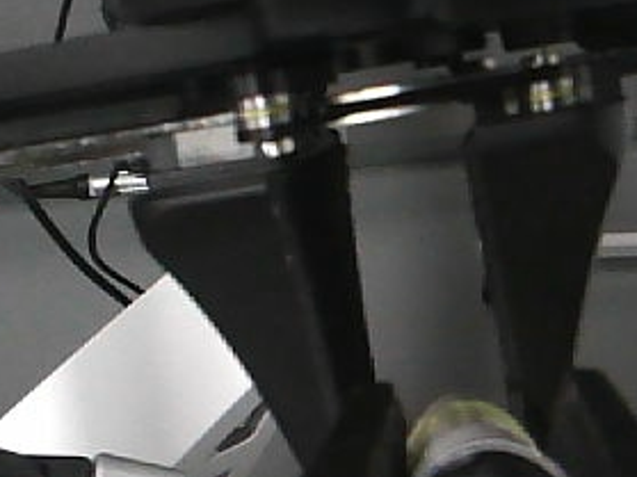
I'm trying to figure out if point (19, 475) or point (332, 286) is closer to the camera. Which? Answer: point (332, 286)
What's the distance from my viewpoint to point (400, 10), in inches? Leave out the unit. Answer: 5.5
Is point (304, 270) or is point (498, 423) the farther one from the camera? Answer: point (304, 270)
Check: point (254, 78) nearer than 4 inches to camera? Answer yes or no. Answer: no
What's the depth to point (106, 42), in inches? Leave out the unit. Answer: 6.1
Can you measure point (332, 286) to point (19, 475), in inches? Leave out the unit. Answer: 6.5
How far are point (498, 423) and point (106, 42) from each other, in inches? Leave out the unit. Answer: 3.0
